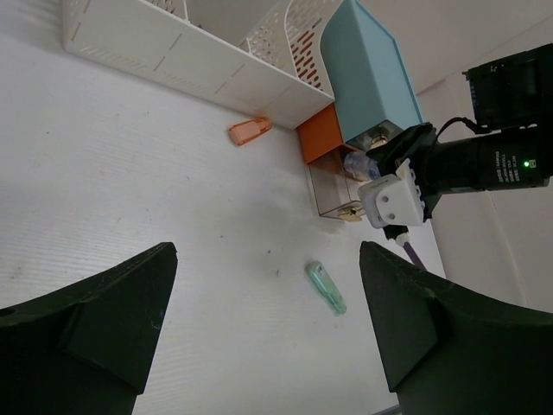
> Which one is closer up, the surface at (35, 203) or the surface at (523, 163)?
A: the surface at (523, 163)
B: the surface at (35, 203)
B
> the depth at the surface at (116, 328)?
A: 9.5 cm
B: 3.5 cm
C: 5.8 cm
A
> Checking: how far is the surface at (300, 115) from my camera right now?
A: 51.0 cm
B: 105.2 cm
A
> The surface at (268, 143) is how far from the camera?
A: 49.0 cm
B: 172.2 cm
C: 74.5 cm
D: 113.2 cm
A
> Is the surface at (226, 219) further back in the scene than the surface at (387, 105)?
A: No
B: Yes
A
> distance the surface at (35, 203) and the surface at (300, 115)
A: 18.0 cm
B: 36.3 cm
B
